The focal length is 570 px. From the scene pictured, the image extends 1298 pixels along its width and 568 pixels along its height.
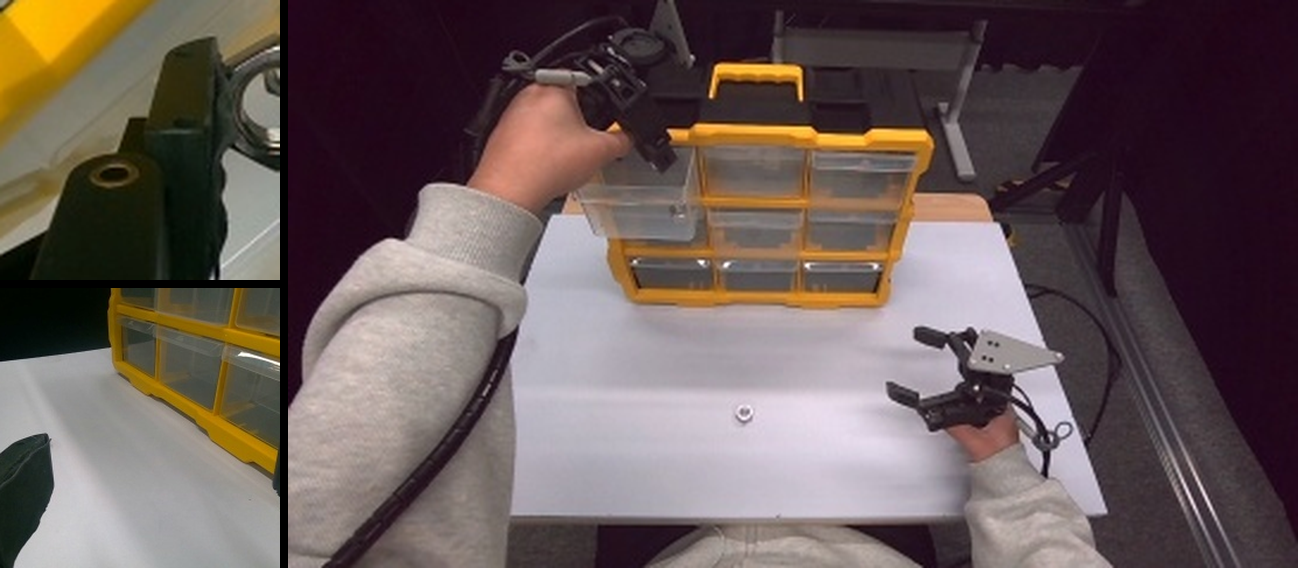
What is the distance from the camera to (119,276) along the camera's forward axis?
62 mm

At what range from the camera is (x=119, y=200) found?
2.95 inches

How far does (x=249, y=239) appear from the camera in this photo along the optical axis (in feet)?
1.340

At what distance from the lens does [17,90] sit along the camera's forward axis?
0.102 m

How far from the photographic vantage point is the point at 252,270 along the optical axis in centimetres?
41.0

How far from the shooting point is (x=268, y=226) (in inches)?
15.91

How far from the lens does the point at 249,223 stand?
1.337ft

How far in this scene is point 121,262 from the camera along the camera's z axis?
6.4 cm

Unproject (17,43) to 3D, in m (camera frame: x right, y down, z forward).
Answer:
(-0.021, -0.017, 0.104)

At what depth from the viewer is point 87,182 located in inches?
3.13
